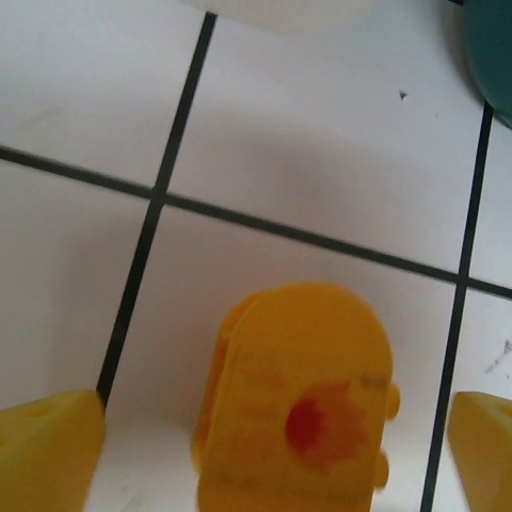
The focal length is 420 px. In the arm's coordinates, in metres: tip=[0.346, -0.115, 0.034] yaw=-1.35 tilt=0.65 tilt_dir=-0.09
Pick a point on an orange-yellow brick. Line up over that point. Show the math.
Orange-yellow brick: pixel (298, 411)
Spot straight below the gripper: (275, 412)
Offset right in the picture ~ 0.004 m
Offset up in the picture ~ 0.001 m
Picture right, in the arm's axes = (cos(yaw), sin(yaw)) = (cos(-1.35), sin(-1.35)) = (0.219, -0.976)
Picture up, in the arm's axes = (-sin(yaw), cos(yaw)) = (0.976, 0.219)
Move = offset right * picture right + offset up * picture up = 0.004 * (0.219, -0.976) + 0.001 * (0.976, 0.219) = (0.002, -0.004) m
New position = tip + move = (0.346, -0.115) + (0.002, -0.004) = (0.348, -0.119) m
Distance to move = sqrt(0.002**2 + (-0.004)**2) = 0.004 m
Lined up before the move (within 0.02 m)? 0.004 < 0.02, so yes
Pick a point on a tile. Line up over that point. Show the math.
Tile: pixel (303, 139)
Spot straight below the gripper: (275, 412)
Offset right in the picture ~ 0.015 m
Offset up in the picture ~ 0.077 m
Picture right, in the arm's axes = (cos(yaw), sin(yaw)) = (cos(-1.35), sin(-1.35)) = (0.219, -0.976)
Picture up, in the arm's axes = (-sin(yaw), cos(yaw)) = (0.976, 0.219)
Move = offset right * picture right + offset up * picture up = 0.015 * (0.219, -0.976) + 0.077 * (0.976, 0.219) = (0.078, 0.002) m
New position = tip + move = (0.346, -0.115) + (0.078, 0.002) = (0.424, -0.113) m
Distance to move = sqrt(0.078**2 + 0.002**2) = 0.078 m
Lined up before the move (within 0.02 m)? 0.078 >= 0.02, so no
